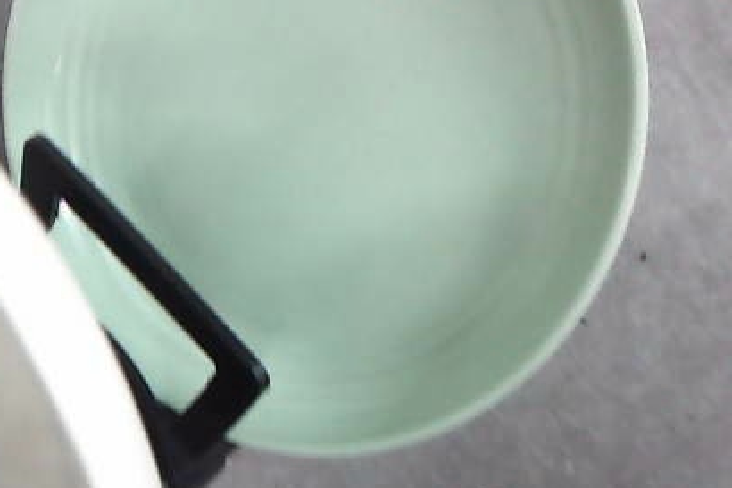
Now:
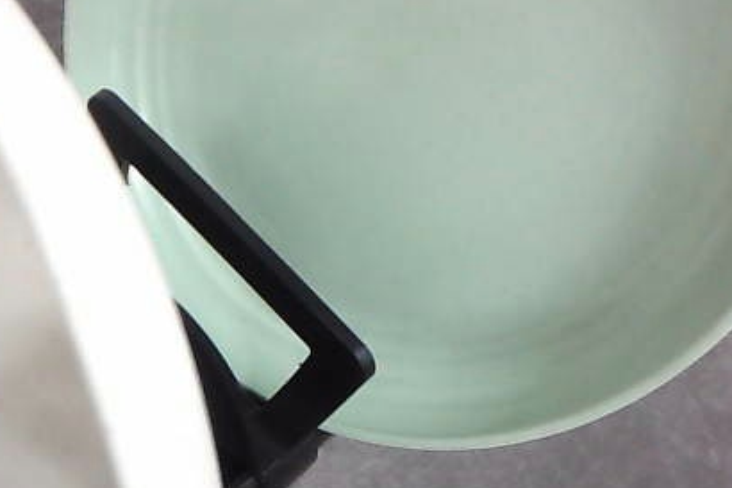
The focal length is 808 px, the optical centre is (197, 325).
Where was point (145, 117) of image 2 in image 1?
[76, 160]
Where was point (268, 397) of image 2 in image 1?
[181, 411]
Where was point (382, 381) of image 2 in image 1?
[279, 395]
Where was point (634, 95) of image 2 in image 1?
[484, 155]
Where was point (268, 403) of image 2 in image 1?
[181, 416]
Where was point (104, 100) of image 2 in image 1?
[38, 146]
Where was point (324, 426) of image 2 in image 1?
[229, 437]
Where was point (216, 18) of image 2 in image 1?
[140, 73]
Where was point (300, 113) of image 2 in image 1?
[212, 158]
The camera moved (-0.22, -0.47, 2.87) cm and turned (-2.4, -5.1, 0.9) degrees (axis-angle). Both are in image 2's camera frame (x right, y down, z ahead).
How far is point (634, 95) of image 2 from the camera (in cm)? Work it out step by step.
In image 1: (484, 155)
Lens distortion: small
Without the rotation = (484, 155) rotated by (2.4, 5.1, -0.9) degrees = (568, 107)
Disparity in x = 568 - 634 = -66 px
Pixels from centre = 568 - 197 = 371 px
Depth = (focal length · move right - pixels from centre · move ahead) / disparity = (808 · (-0.22) - 371 · 2.87) / (-66) = (-177.76 - 1064.77) / (-66) = -1242.53 / (-66) = 18.8 cm
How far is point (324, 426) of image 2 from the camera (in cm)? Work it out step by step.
In image 1: (229, 437)
Lens distortion: small
Without the rotation = (229, 437) rotated by (2.4, 5.1, -0.9) degrees = (303, 402)
Disparity in y = 402 - 426 = -24 px
Pixels from centre = 402 - 325 = 77 px
Depth = (focal length · move down - pixels from centre · move ahead) / disparity = (808 · (-0.47) - 77 · 2.87) / (-24) = (-379.76 - 220.99) / (-24) = -600.75 / (-24) = 25.0 cm
